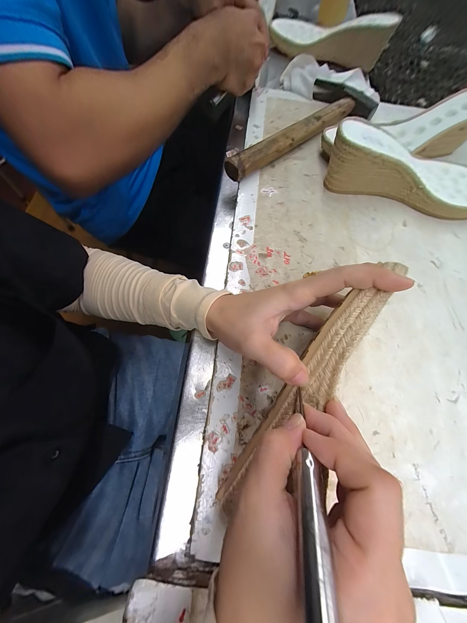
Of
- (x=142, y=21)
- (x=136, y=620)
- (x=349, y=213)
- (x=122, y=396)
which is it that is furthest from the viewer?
(x=142, y=21)

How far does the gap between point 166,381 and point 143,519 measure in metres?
0.184

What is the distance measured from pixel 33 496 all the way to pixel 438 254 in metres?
0.496

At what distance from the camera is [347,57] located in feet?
1.469

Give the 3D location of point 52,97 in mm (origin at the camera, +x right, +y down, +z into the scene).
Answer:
(-163, -192, 204)

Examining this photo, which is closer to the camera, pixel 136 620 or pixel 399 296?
pixel 136 620

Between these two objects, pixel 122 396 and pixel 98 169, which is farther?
pixel 122 396

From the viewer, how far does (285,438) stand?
5.04 inches

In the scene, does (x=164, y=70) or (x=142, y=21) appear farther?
(x=142, y=21)

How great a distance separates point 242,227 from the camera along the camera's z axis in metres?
0.287

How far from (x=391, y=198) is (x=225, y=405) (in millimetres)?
350

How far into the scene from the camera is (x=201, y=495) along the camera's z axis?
0.192m

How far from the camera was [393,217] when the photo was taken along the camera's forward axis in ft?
1.004

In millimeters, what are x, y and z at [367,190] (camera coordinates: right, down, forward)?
(183, -165, 308)

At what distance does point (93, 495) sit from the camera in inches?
11.48

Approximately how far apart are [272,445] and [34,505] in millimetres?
214

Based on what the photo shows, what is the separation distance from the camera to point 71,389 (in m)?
0.221

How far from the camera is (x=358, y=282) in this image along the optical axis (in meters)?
0.158

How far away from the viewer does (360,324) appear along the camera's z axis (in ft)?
0.503

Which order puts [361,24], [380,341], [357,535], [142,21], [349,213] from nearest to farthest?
1. [357,535]
2. [380,341]
3. [349,213]
4. [361,24]
5. [142,21]

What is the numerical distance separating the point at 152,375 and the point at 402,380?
338 millimetres

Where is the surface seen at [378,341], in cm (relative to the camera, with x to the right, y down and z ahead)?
(15.7, 3.2, 24.5)

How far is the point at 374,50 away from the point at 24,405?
2.514 ft
